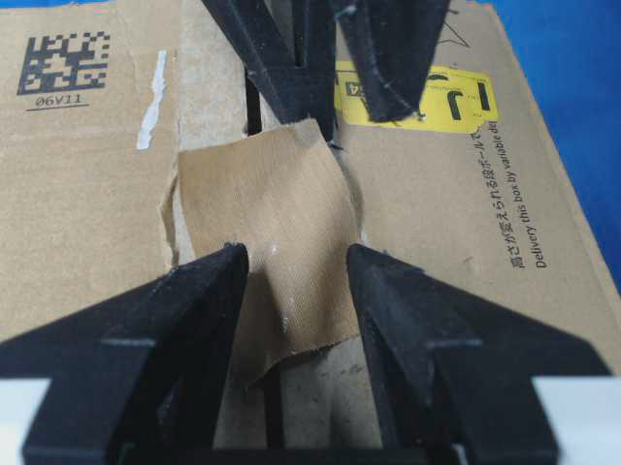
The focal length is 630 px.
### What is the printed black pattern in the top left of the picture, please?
A square matrix barcode

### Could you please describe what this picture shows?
Black gripper fingers are positioned around a piece of tan, fabric-like material on a worn cardboard box with printed labels, against a blue background.

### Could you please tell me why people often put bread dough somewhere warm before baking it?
Warmth helps the yeast work faster so the dough rises.

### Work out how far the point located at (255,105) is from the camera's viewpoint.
Approximately 8.4 inches.

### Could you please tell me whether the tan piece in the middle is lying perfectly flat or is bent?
It is bent, with creases and a raised edge.

